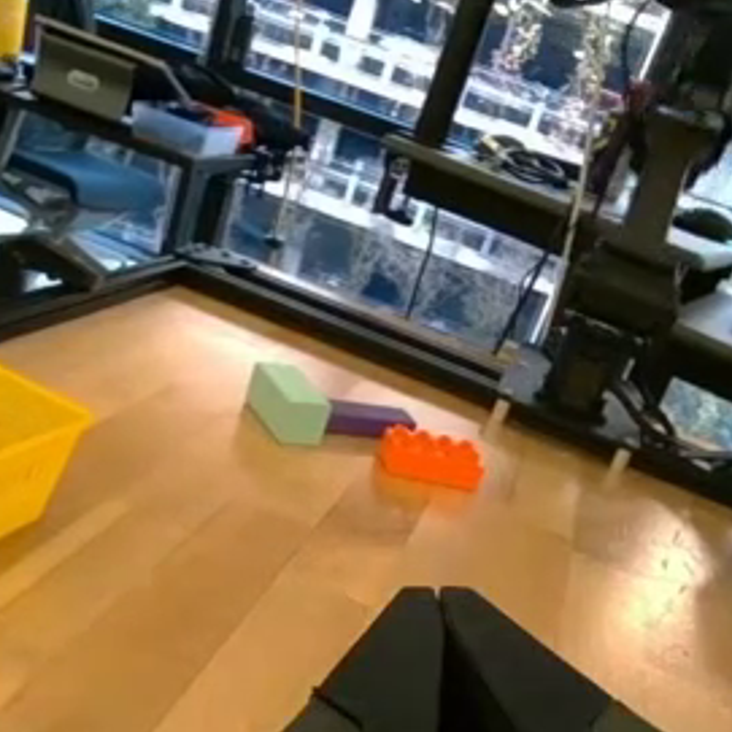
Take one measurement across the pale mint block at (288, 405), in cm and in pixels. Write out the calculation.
Real span ≈ 6.9 cm
Opposite edges: (254, 366), (321, 441)
Span in pixels = √((321 - 254)² + (441 - 366)²) = 101 px
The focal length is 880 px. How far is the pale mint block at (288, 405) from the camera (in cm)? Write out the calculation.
Depth = focal length × real span / span in pixels = 880 × 6.9 / 101 = 60.1 cm
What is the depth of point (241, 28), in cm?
340.4
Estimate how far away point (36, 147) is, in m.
2.91
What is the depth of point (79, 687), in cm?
33.0
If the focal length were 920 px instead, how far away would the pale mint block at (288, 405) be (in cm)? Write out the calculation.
Depth = focal length × real span / span in pixels = 920 × 6.9 / 101 = 62.9 cm
